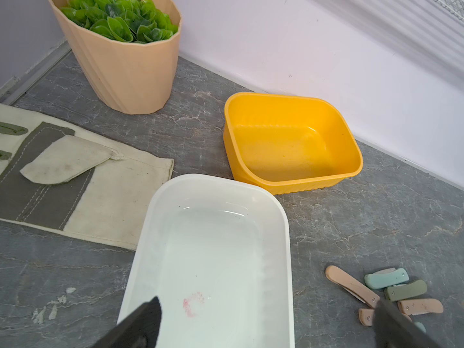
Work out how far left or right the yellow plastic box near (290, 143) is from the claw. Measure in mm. That's 63 millimeters to the right.
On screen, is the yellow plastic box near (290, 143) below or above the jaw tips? In the picture, the yellow plastic box near (290, 143) is above the jaw tips.
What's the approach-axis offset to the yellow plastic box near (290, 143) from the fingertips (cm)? 37.2 centimeters.
